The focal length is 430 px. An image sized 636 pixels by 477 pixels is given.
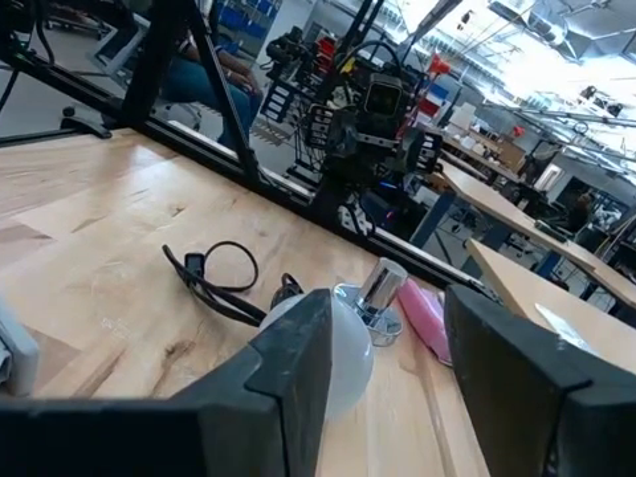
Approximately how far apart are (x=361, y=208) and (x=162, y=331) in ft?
1.560

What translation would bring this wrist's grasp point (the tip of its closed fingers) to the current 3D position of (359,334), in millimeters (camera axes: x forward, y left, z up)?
(221, -16, -55)

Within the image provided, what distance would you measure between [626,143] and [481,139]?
189.1 centimetres

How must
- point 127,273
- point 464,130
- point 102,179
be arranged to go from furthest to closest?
point 464,130 > point 102,179 > point 127,273

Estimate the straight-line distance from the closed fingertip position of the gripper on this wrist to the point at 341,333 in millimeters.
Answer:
228

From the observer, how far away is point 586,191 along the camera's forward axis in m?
4.480

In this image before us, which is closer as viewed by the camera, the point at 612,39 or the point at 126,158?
the point at 126,158

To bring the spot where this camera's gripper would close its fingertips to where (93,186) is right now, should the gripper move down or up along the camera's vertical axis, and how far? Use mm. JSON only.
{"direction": "up", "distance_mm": 78}

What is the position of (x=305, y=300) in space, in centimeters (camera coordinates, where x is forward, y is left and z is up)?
(9.6, 0.3, -1.4)

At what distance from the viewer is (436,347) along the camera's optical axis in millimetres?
525

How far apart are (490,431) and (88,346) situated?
294mm

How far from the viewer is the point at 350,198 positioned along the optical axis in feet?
2.445

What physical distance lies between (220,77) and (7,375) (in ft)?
1.852

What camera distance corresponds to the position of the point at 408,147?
0.590 m

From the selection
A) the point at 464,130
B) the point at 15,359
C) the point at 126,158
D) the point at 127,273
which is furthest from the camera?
the point at 464,130

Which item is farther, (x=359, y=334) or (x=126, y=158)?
(x=126, y=158)

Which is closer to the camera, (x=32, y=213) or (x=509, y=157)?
(x=32, y=213)

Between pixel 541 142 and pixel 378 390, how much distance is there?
5079 mm

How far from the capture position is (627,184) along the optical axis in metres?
4.404

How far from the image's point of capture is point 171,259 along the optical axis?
41.0 cm

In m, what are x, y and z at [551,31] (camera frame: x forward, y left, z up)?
(4.503, -2.535, 2.247)

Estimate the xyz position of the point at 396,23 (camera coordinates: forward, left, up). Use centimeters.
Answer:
(475.5, -88.5, 240.2)

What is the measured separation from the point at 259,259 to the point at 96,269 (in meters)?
0.197

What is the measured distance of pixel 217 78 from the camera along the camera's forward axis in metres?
0.697

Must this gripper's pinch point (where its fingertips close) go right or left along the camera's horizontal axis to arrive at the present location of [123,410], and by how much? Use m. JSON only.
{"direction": "left", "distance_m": 0.033}

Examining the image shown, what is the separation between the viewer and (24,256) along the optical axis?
35.1 cm

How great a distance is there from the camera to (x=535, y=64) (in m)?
4.600
